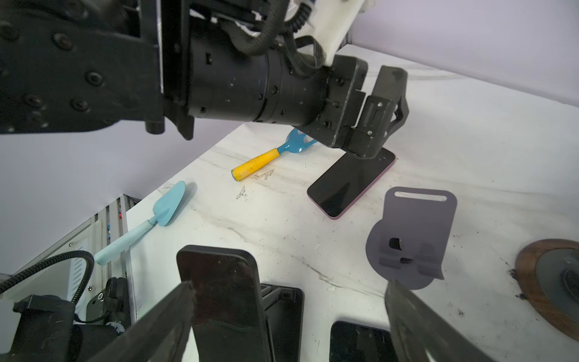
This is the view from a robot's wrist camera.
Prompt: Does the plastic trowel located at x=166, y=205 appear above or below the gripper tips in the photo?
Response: above

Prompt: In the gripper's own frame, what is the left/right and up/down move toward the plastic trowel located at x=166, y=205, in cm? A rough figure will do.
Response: left: 25 centimetres; down: 15 centimetres

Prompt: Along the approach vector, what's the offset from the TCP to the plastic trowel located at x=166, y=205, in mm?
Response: 288 millimetres

